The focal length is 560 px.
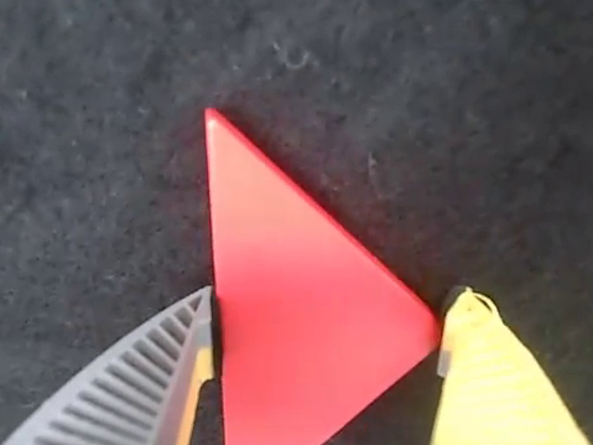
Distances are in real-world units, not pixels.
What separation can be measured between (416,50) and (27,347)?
0.341ft

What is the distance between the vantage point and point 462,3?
105 mm

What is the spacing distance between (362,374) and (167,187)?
0.189 feet

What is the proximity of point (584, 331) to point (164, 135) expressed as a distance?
103 millimetres

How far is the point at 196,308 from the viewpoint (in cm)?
11.5

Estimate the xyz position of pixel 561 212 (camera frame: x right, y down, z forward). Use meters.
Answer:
(0.055, -0.002, 0.122)

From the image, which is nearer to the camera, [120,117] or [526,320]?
[120,117]

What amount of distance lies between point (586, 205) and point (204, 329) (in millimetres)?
82

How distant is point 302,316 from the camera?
0.12m

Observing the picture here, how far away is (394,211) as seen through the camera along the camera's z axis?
0.389 ft

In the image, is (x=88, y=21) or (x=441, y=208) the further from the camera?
(x=441, y=208)

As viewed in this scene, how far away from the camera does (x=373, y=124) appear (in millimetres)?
112

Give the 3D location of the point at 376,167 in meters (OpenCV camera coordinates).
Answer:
(0.016, -0.011, 0.115)

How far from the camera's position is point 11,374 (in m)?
0.13

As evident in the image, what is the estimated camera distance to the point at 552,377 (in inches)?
5.45

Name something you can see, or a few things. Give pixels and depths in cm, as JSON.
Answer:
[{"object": "red triangle", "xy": [296, 326], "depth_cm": 11.8}]

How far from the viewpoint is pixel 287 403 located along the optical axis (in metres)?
0.12

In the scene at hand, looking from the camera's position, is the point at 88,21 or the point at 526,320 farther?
the point at 526,320
